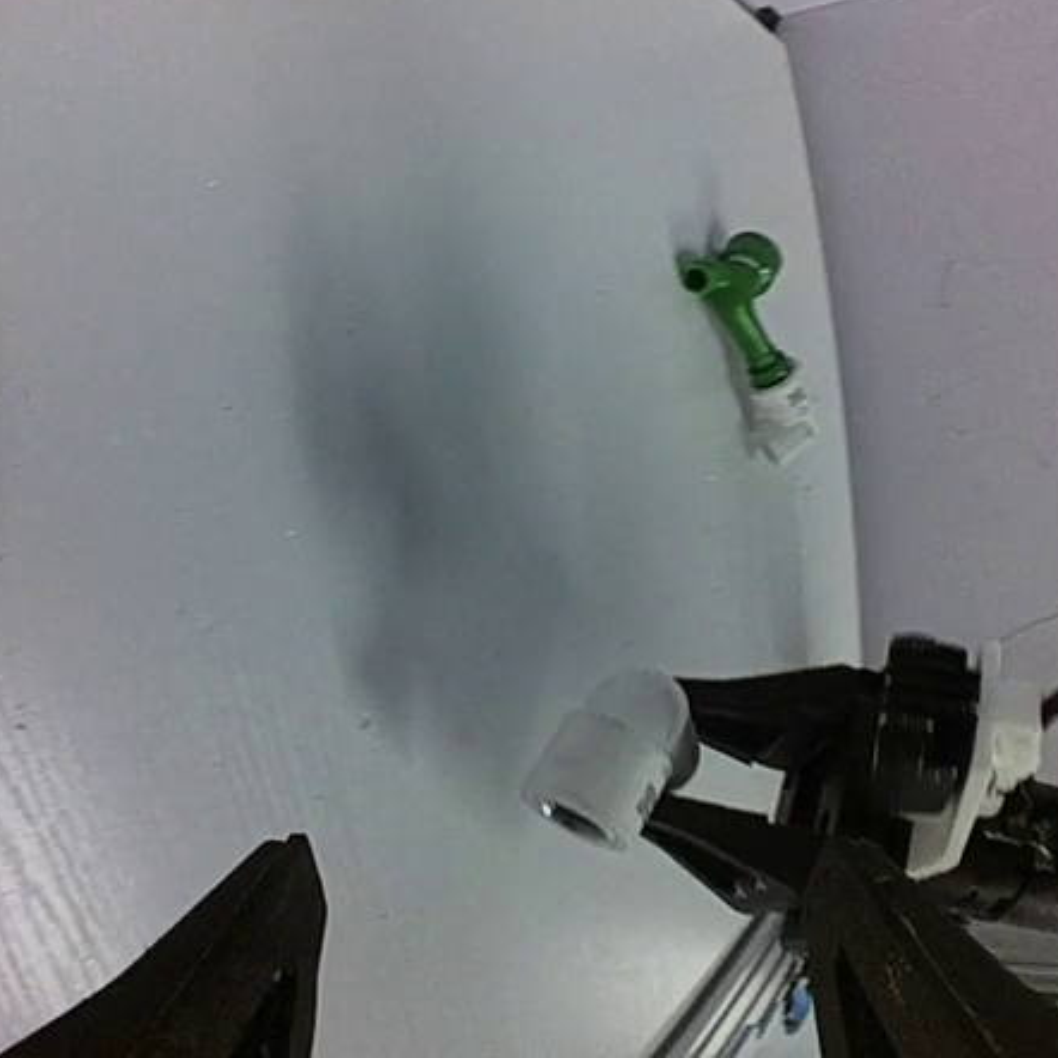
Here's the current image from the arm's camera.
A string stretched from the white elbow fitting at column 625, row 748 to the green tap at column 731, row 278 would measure 321 mm.
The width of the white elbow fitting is 37 mm.
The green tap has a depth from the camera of 474 mm.
